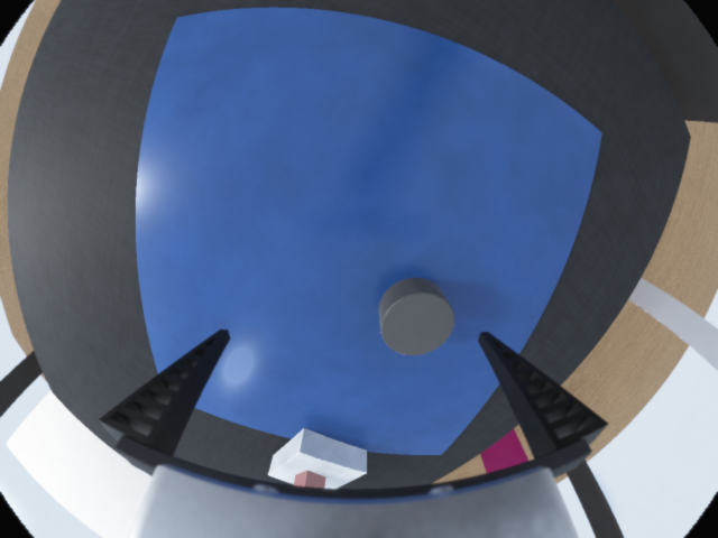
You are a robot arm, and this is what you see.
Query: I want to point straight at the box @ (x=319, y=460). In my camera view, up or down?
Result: down
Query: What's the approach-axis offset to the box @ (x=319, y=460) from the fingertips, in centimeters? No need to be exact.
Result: 5 cm
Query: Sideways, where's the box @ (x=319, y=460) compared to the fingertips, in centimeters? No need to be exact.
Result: 4 cm to the left
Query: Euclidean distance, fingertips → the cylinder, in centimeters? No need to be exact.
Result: 9 cm
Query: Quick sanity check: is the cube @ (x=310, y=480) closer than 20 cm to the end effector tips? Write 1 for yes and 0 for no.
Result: 0
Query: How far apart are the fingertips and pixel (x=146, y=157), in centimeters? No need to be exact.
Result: 23 cm
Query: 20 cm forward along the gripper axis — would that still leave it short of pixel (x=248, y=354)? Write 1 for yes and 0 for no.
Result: 0
